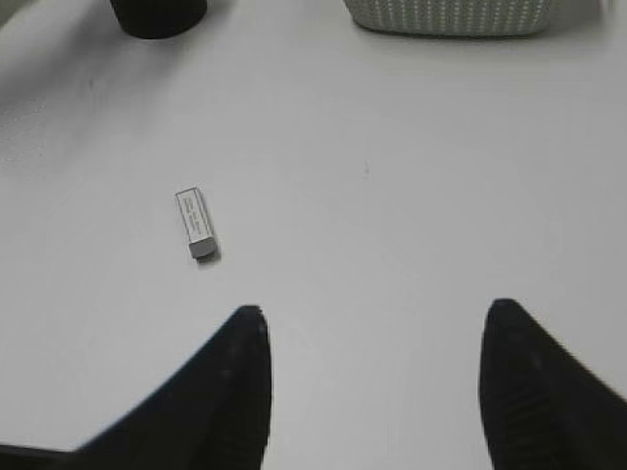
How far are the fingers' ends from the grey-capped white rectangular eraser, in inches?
12.1 inches, roughly.
